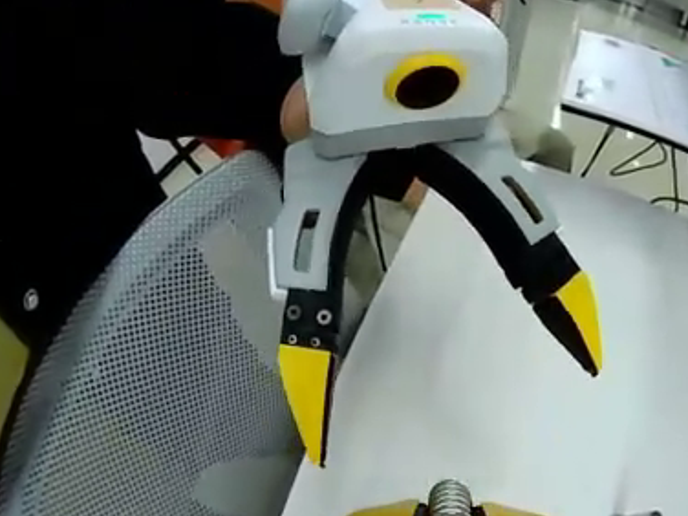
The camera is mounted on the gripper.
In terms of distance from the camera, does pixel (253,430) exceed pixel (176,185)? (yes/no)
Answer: no
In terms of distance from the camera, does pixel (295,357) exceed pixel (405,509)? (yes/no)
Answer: yes
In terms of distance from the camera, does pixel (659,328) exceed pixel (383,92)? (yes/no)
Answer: yes
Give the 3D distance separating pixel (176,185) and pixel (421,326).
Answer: The distance is about 202.4 cm.
